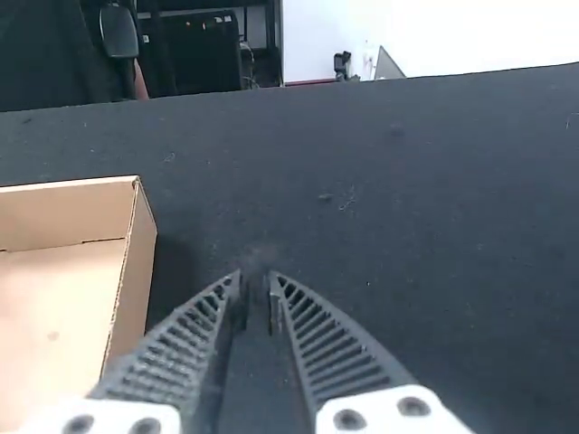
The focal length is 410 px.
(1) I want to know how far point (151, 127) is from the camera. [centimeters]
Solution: Looks like 36.9 centimeters.
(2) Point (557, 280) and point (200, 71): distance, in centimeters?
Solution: About 102.9 centimeters apart.
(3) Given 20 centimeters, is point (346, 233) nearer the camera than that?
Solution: nope
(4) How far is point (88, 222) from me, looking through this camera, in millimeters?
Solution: 261 millimeters.
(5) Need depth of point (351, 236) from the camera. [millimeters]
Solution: Around 275 millimeters.
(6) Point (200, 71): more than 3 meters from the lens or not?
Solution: nope
